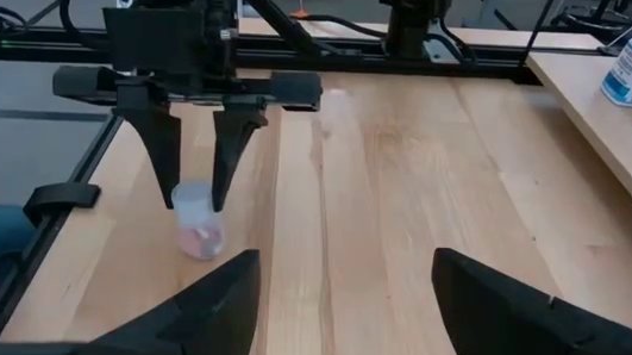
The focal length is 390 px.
From the fingertips, the distance to the white cap at (192, 193) comes to 201 millimetres.
